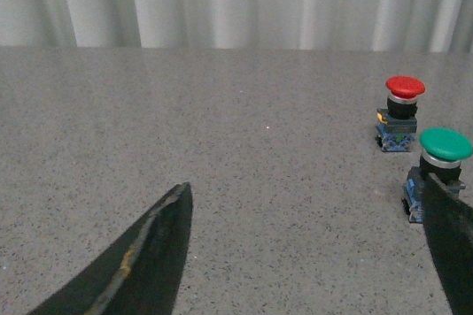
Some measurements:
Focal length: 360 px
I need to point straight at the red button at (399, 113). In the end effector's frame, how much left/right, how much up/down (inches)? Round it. Move 5 in to the right and 4 in down.
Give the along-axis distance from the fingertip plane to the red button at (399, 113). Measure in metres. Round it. I'd say 0.23 m.
